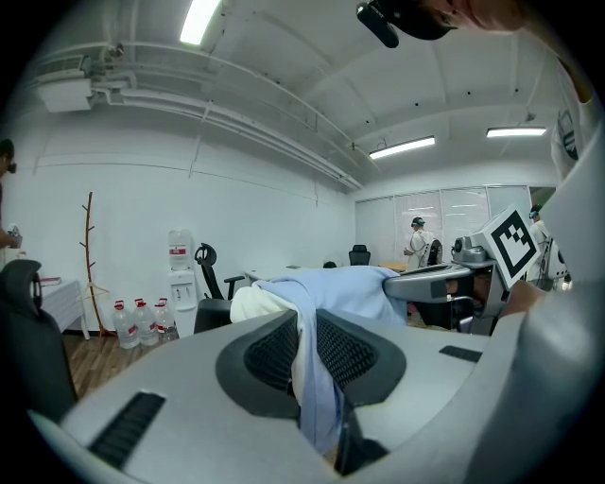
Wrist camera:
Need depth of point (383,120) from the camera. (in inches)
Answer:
82.8 inches.
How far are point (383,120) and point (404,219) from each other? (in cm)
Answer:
217.0 centimetres.
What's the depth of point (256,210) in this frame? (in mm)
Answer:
2109 millimetres.
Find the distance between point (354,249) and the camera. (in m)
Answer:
3.234 metres.
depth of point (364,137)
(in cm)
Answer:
247.0 centimetres.
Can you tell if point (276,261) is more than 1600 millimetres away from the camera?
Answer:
Yes.
